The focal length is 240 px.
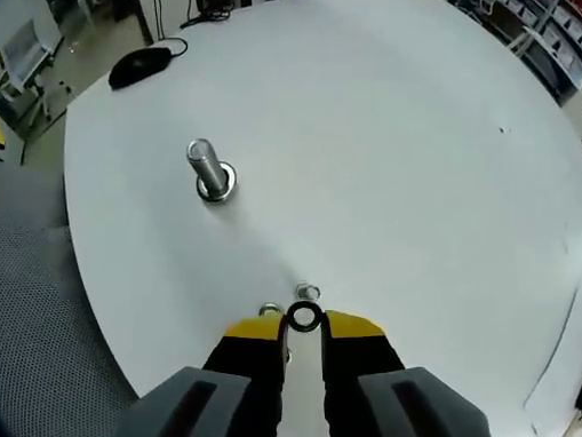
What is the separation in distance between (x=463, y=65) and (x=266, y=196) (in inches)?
18.13

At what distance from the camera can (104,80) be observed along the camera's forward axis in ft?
0.903

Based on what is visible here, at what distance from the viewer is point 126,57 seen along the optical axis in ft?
0.793

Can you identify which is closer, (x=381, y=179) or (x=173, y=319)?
(x=173, y=319)

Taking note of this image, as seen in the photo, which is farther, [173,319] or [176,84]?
[176,84]

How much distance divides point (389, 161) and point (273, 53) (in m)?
0.219

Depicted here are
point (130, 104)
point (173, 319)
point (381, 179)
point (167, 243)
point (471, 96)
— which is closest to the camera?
point (173, 319)

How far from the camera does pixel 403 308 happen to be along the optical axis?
18.4 centimetres

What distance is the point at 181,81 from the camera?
0.858ft

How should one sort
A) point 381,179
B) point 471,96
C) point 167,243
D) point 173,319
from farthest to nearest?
point 471,96 → point 381,179 → point 167,243 → point 173,319

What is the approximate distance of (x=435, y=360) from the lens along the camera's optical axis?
0.167m

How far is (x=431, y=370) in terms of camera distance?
16.5 centimetres

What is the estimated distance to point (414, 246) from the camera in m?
0.201

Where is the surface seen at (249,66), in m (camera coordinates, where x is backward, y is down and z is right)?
(-0.269, -0.197, -0.055)

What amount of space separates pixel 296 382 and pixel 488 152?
356mm

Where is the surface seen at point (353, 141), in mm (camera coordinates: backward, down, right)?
(-234, -79, 65)

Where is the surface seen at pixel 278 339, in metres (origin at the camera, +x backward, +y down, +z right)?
(-0.083, 0.046, -0.005)

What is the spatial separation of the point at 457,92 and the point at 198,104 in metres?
0.381

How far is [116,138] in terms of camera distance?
9.18 inches

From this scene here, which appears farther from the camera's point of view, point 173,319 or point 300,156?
point 300,156

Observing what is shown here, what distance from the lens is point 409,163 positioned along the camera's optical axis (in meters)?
0.228

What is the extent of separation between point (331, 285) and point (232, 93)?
234 millimetres

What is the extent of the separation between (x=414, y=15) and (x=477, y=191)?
1.598 feet
